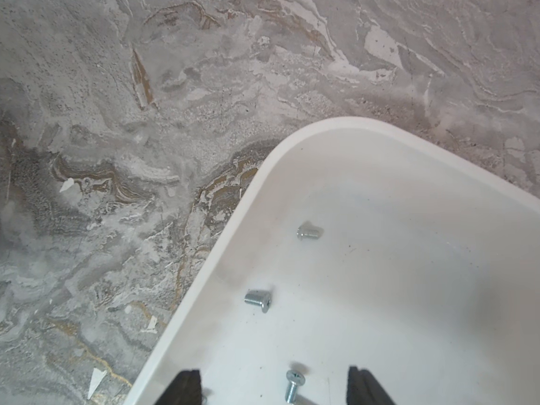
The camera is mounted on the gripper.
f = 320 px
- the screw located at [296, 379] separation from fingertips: 107 millimetres
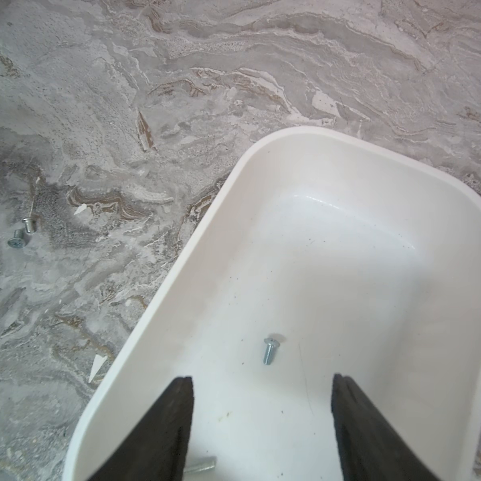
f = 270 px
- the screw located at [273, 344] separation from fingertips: 104 millimetres
